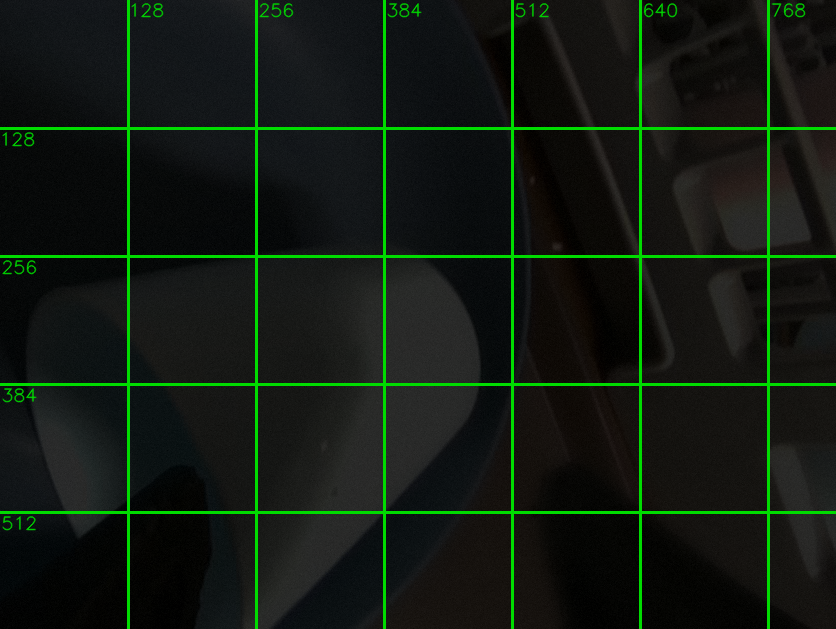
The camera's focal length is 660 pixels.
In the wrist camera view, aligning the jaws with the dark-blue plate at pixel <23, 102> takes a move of 8.7 centimeters left and 3.7 centimeters up.
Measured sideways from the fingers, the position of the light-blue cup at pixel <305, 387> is 1.1 centimeters left.
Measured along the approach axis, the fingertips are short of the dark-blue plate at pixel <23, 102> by 9.4 centimeters.
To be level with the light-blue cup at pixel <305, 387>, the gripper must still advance 2.4 centimeters.
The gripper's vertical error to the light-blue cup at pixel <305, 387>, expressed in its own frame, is 0.2 centimeters up.
